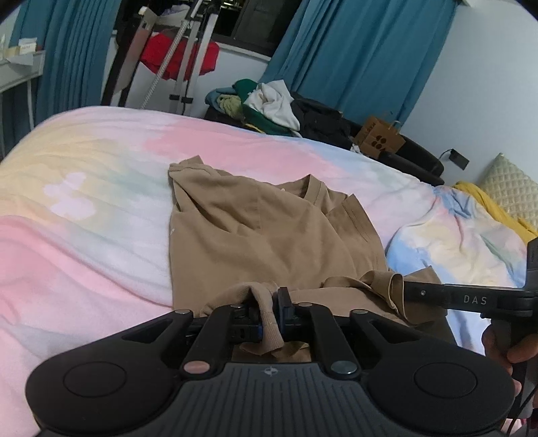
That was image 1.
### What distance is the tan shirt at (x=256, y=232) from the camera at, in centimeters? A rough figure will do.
26 cm

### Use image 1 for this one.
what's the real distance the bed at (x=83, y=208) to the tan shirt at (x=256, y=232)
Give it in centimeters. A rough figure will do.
19 cm

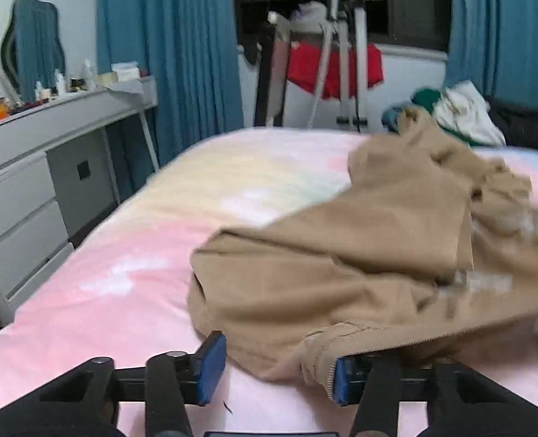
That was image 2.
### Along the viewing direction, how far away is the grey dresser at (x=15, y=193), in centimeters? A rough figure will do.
82 cm

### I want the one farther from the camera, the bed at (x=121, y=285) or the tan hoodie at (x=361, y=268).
the bed

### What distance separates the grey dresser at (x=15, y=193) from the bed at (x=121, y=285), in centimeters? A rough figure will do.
85 cm

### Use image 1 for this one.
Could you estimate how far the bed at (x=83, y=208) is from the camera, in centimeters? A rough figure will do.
21 cm

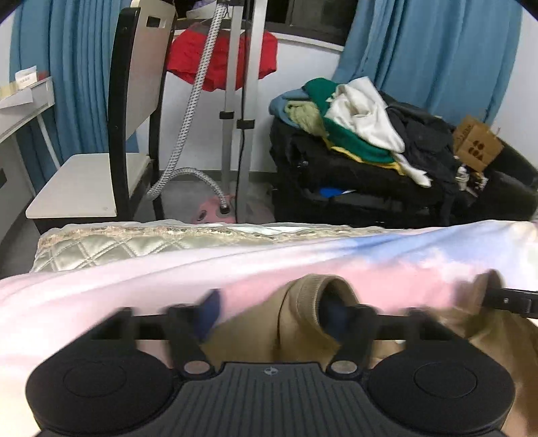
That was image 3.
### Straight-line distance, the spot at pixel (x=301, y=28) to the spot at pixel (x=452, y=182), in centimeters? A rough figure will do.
94 cm

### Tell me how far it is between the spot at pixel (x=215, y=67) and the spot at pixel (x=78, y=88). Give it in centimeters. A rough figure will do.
78 cm

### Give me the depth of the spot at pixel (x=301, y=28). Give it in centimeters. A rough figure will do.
86 cm

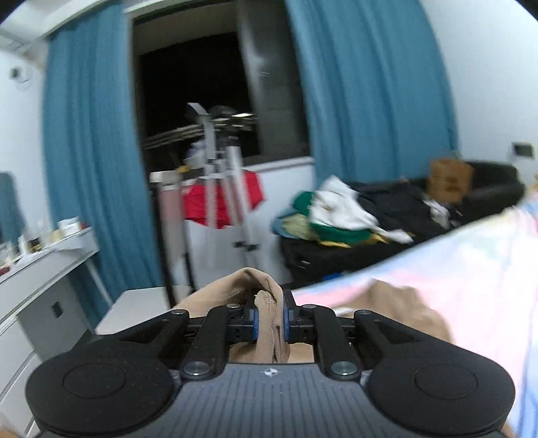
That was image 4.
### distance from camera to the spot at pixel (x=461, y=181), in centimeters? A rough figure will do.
125 cm

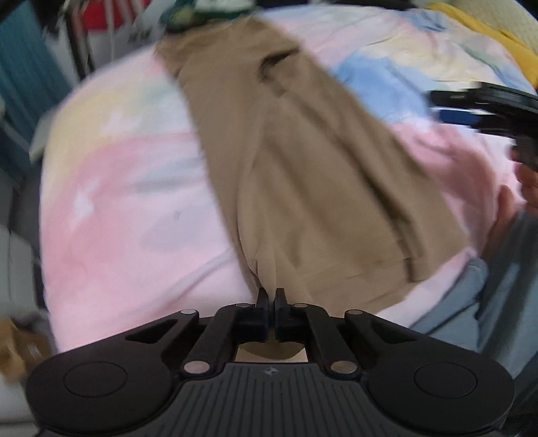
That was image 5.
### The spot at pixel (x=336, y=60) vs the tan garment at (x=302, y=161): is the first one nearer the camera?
no

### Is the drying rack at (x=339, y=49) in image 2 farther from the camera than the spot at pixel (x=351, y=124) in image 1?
no

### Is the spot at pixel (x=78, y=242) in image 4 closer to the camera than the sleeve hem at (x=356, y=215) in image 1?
no

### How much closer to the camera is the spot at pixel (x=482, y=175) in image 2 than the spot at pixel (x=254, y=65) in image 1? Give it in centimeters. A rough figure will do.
91 cm

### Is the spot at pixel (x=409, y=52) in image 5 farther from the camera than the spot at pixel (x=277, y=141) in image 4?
no

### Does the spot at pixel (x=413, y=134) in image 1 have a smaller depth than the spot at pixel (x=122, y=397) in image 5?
no

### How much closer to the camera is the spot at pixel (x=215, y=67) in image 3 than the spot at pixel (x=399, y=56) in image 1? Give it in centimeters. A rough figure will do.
71 cm

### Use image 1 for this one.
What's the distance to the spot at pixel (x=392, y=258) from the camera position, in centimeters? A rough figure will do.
37 cm

